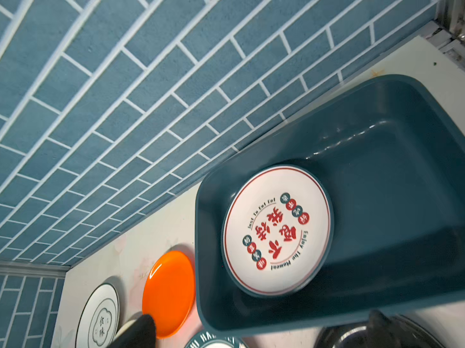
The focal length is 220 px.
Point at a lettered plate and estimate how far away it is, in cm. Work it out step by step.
Position in the image: (278, 222)
Edge pixels: (277, 165), (277, 295)
Size in pixels = 295 - 165 = 130 px
Physical size ~ 19.1 cm
Distance from the camera = focal length * physical size / size in pixels = 220 * 19.1 / 130 = 32.3 cm
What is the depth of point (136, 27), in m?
0.28
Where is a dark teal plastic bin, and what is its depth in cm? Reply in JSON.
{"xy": [431, 243], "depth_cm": 24.9}
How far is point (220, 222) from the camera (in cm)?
40.7
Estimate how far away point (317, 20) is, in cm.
32.7
